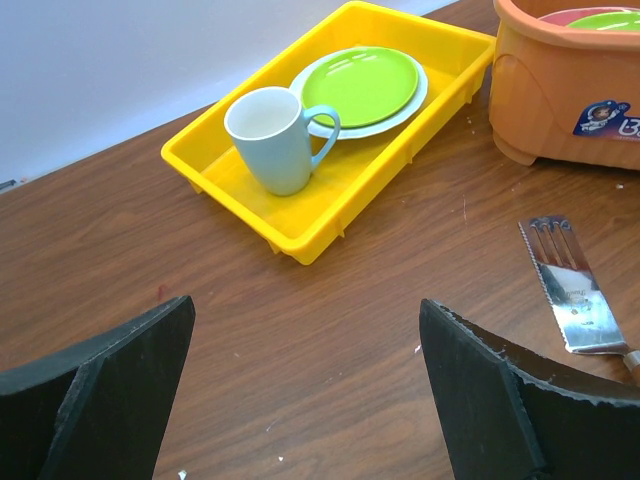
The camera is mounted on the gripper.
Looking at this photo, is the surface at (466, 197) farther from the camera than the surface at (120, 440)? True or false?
true
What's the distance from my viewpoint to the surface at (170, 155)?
about 18.1 inches
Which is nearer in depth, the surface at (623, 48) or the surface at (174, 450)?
the surface at (623, 48)
